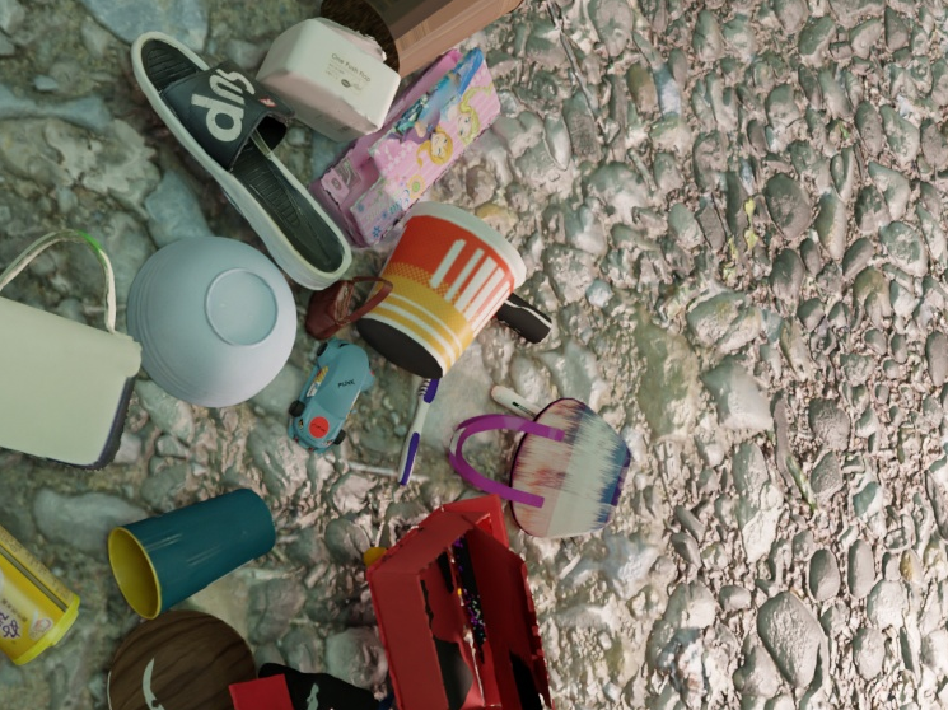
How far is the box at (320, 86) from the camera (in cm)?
105.0
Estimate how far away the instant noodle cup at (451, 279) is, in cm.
106.8
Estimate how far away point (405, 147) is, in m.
1.077
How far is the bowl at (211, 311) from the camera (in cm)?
98.4
